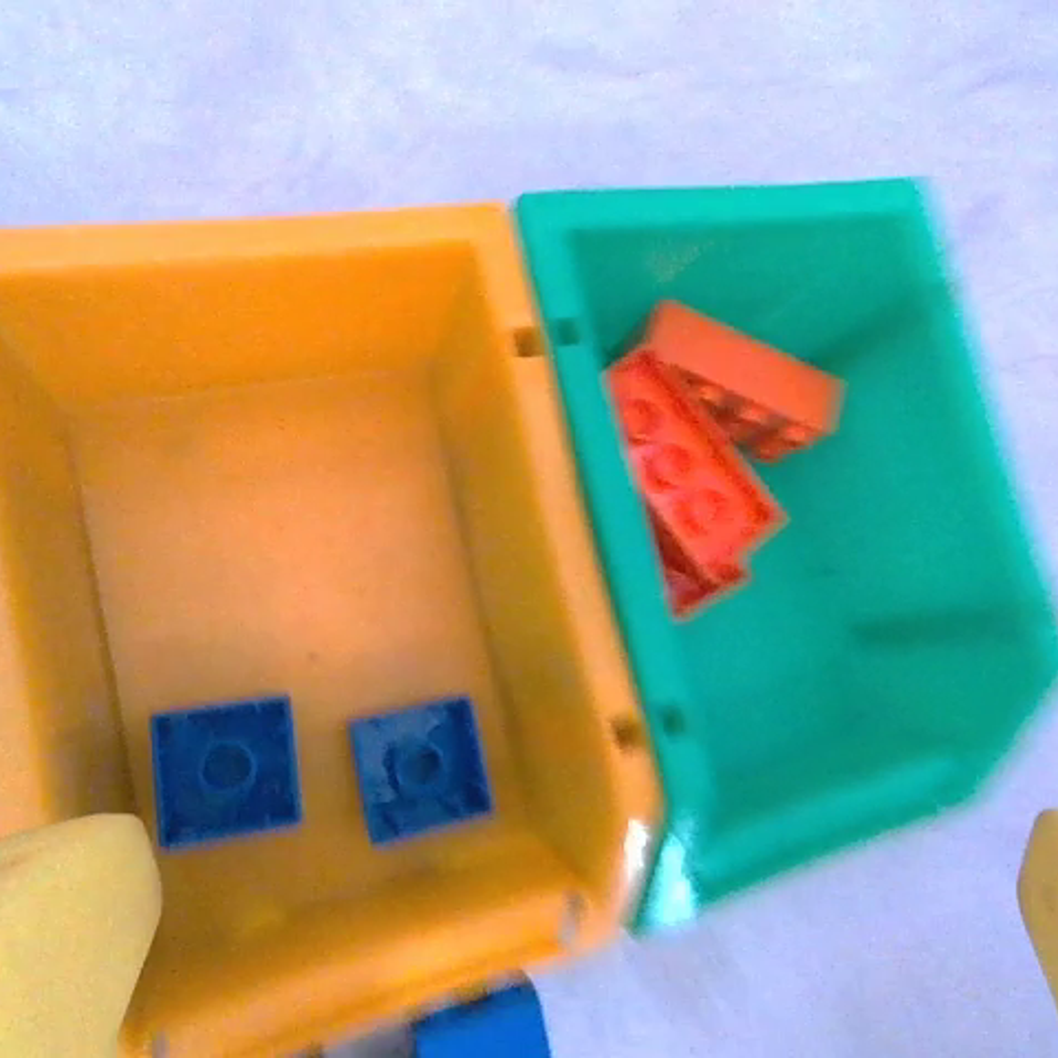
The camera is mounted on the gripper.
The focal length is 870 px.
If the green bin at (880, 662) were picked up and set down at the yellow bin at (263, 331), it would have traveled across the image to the left.
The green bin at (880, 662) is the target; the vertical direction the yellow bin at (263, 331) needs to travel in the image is down.
